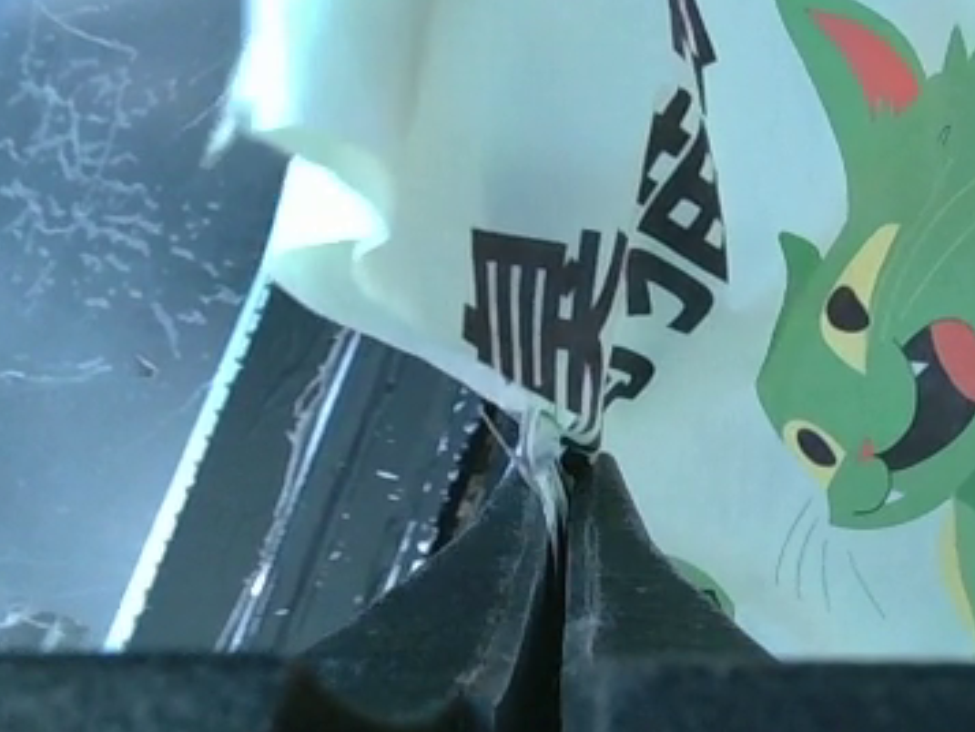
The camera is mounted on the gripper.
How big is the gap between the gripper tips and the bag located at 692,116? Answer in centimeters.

5.3 centimeters

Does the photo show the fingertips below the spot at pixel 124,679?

no

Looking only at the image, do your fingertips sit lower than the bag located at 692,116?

yes

